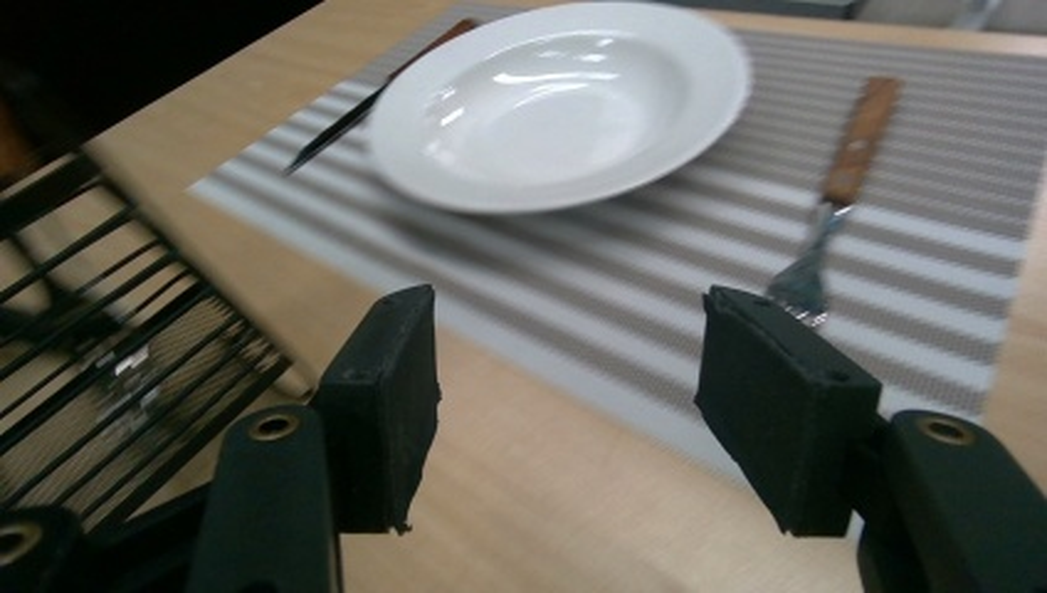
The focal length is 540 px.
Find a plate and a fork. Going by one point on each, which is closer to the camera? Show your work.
Plate: pixel (561, 100), depth ≈ 34.3 cm
Fork: pixel (843, 174), depth ≈ 24.9 cm
Depths: 24.9 < 34.3
Answer: fork
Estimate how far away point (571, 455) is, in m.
0.20
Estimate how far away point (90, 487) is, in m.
0.23
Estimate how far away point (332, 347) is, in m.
0.25
